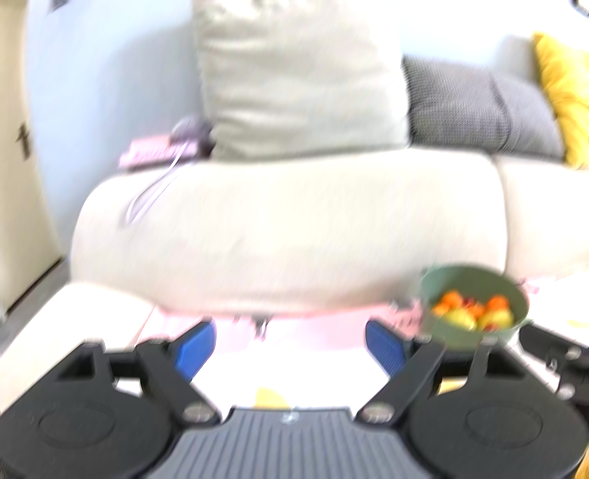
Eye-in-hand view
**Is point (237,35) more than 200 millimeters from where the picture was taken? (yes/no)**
Yes.

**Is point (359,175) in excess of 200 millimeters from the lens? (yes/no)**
Yes.

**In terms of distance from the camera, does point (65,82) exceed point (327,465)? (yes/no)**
Yes.

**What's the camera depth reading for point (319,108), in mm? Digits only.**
517

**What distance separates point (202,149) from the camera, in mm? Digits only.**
579

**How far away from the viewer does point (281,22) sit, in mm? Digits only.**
470

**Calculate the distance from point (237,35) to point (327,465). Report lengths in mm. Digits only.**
620

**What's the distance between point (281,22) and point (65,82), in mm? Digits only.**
600

